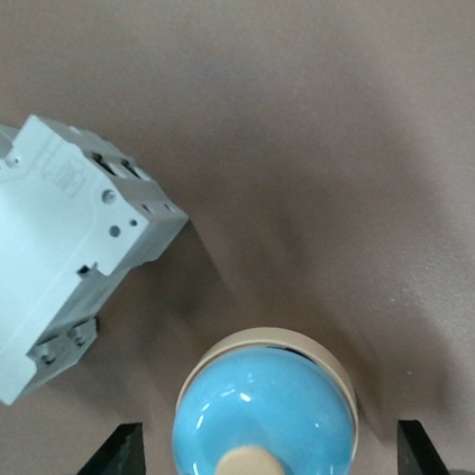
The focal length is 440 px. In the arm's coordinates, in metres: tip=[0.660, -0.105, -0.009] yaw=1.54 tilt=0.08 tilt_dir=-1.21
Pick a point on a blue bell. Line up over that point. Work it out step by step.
Blue bell: at (264, 439)
Where the gripper would land: (270, 429)
Error right in the picture ≈ 0.004 m
Error up in the picture ≈ 0.019 m, after correcting for the viewing angle (in raw pixels, the point is below the landing spot)
Picture right, in the arm's axes = (cos(yaw), sin(yaw)) = (cos(1.54), sin(1.54)) = (0.031, 1.000)
Picture up, in the arm's axes = (-sin(yaw), cos(yaw)) = (-1.000, 0.031)
Move = error right * picture right + error up * picture up = 0.004 * (0.031, 1.000) + 0.019 * (-1.000, 0.031) = (-0.019, 0.005) m
Goal = tip + move = (0.660, -0.105) + (-0.019, 0.005) = (0.641, -0.100) m
Distance to move = sqrt((-0.019)^2 + 0.005^2) = 0.01965 m
Lined up before moving (within 0.02 m)? 0.01965 < 0.02, so yes
